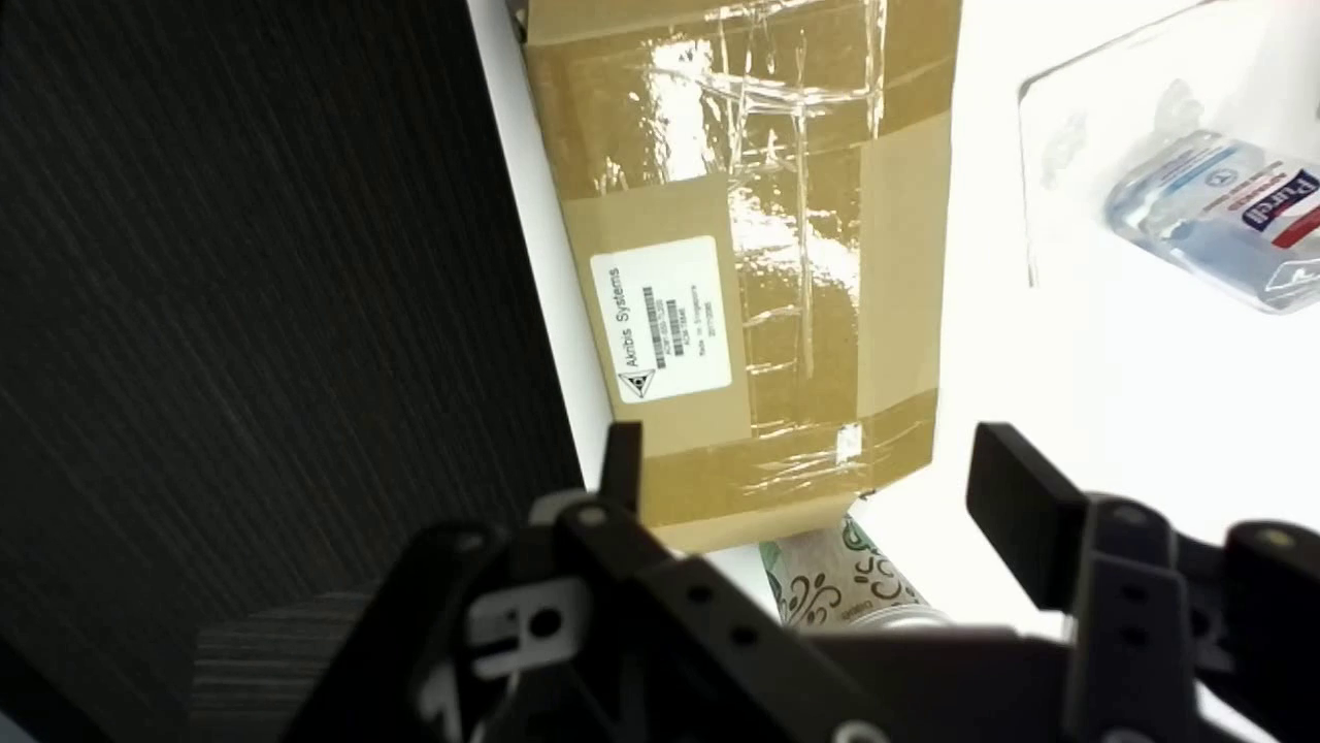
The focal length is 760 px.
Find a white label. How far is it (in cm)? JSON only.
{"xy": [657, 280], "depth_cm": 31.7}
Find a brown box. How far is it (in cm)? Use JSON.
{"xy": [745, 120], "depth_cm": 27.8}
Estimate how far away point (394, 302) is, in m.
1.216
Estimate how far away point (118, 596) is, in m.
1.430
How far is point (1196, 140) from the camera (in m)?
0.391
